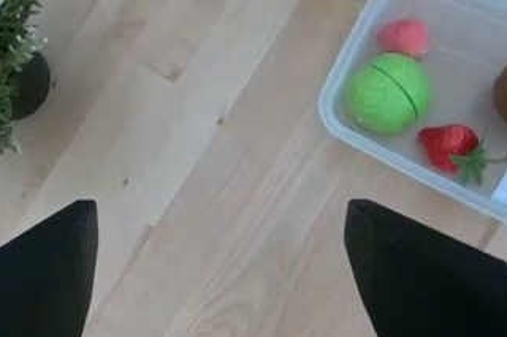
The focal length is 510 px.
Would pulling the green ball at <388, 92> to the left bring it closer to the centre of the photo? Yes
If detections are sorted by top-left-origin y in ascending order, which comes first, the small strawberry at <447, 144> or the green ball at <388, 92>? The green ball
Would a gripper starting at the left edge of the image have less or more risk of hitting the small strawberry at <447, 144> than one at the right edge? Less
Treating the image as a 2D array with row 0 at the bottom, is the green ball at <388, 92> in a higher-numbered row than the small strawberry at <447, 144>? Yes
